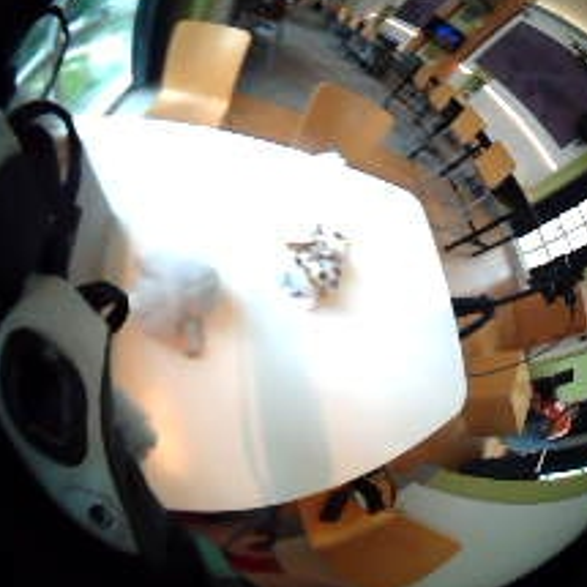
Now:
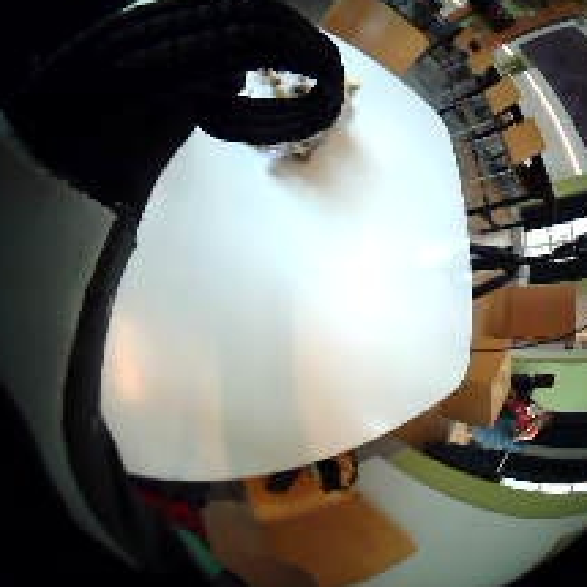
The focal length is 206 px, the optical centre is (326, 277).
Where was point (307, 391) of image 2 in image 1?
[352, 432]
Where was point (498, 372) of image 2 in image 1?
[514, 385]
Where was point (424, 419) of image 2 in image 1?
[453, 442]
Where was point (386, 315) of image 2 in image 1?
[392, 378]
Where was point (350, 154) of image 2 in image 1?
[352, 277]
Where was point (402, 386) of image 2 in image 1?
[411, 419]
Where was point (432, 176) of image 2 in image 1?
[412, 263]
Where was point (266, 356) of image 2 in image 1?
[327, 417]
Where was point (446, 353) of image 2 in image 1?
[442, 390]
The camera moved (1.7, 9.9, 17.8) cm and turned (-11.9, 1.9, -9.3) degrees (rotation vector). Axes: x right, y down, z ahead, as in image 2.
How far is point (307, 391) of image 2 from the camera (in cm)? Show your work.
In image 1: (352, 432)
Lens distortion: too large to triangulate
Depth by eye ≈ 21.2 cm
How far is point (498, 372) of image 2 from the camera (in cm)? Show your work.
In image 1: (514, 385)
Lens distortion: too large to triangulate
Depth by eye ≈ 108.3 cm
